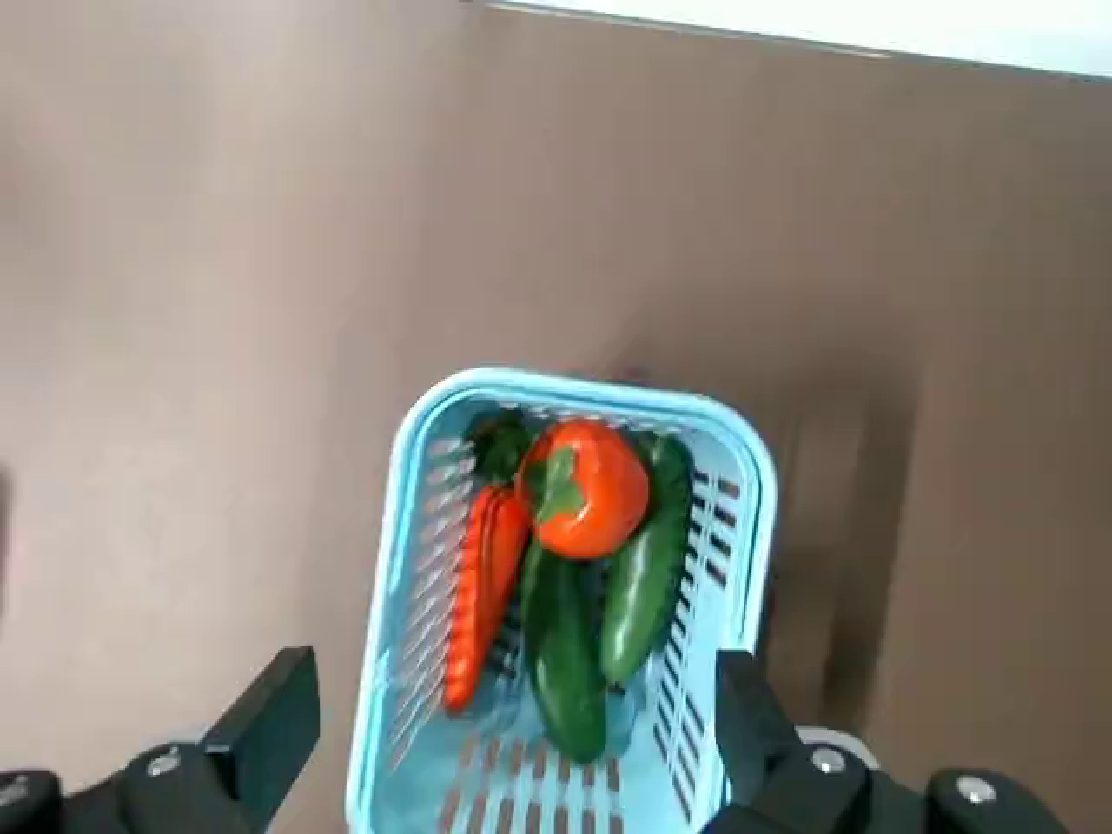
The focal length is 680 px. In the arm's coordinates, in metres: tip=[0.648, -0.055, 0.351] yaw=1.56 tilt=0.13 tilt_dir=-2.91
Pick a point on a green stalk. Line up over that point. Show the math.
Green stalk: pixel (556, 485)
Spot straight below the gripper: (559, 512)
Error right in the image ≈ -0.002 m
Error up in the image ≈ 0.016 m
Image right, in the arm's axes = (cos(yaw), sin(yaw)) = (cos(1.56), sin(1.56)) = (0.011, 1.000)
Image up, in the arm's axes = (-sin(yaw), cos(yaw)) = (-1.000, 0.011)
Move = error right × image right + error up × image up = -0.002 × (0.011, 1.000) + 0.016 × (-1.000, 0.011) = (-0.016, -0.002) m
Goal = tip + move = (0.648, -0.055) + (-0.016, -0.002) = (0.632, -0.057) m
Length of the move = √((-0.016)² + (-0.002)²) = 0.016 m
Lined up before the move (within 0.02 m)? 0.016 < 0.02, so yes
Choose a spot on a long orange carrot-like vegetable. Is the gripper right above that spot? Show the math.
Long orange carrot-like vegetable: pixel (478, 591)
Spot straight below the gripper: (559, 512)
Error right in the image ≈ -0.058 m
Error up in the image ≈ -0.061 m
Image right, in the arm's axes = (cos(yaw), sin(yaw)) = (cos(1.56), sin(1.56)) = (0.011, 1.000)
Image up, in the arm's axes = (-sin(yaw), cos(yaw)) = (-1.000, 0.011)
Move = error right × image right + error up × image up = -0.058 × (0.011, 1.000) + (-0.061) × (-1.000, 0.011) = (0.060, -0.059) m
Goal = tip + move = (0.648, -0.055) + (0.060, -0.059) = (0.708, -0.114) m
Length of the move = √(0.060² + (-0.059)²) = 0.084 m
Lined up (within 0.02 m)? 0.084 ≥ 0.02, so no
